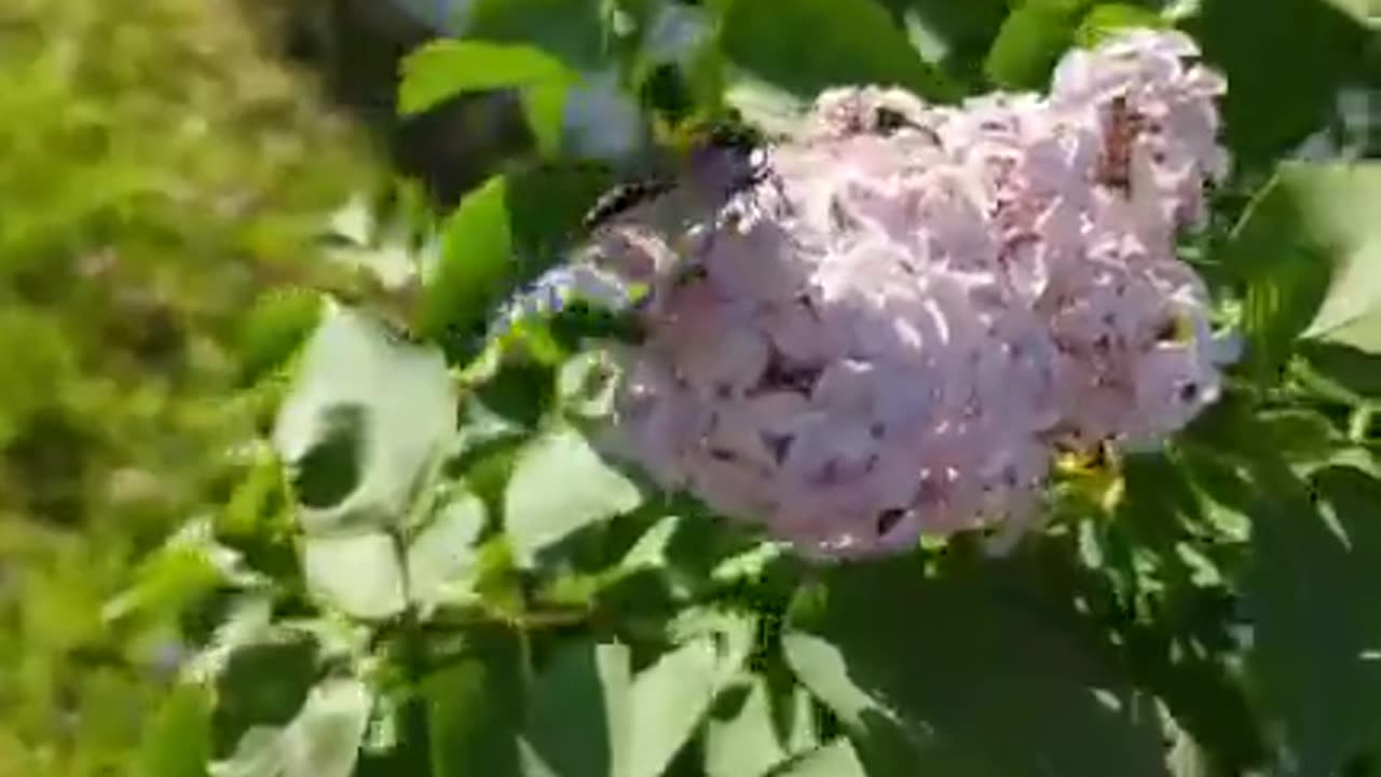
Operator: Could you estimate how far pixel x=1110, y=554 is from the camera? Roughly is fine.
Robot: I'd estimate 102cm.
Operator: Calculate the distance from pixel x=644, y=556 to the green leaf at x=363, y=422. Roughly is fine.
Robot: Somewhere around 9cm.
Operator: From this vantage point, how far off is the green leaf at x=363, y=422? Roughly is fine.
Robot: The depth is 102cm.
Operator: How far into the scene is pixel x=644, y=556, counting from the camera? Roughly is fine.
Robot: The camera is 106cm from pixel x=644, y=556.
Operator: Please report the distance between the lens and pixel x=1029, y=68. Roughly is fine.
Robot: Close to 100cm.
